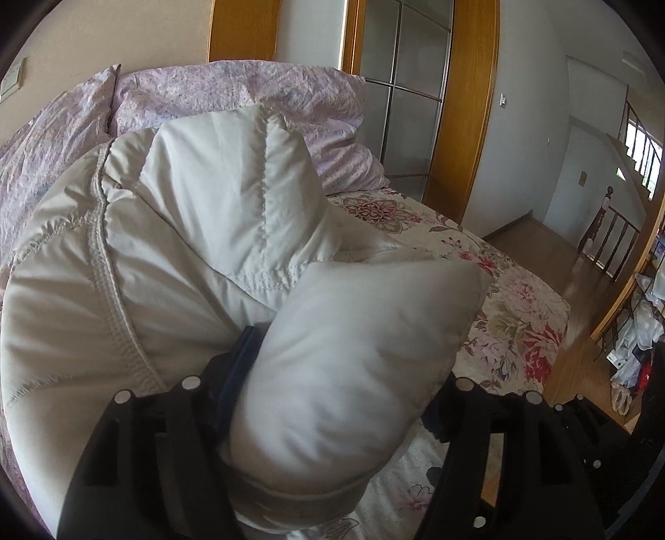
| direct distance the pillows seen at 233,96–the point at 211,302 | 42.3 centimetres. |
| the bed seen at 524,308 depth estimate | 28.6 centimetres. |
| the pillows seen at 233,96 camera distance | 35.0 centimetres. |
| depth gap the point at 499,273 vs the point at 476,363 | 13.5 centimetres. |
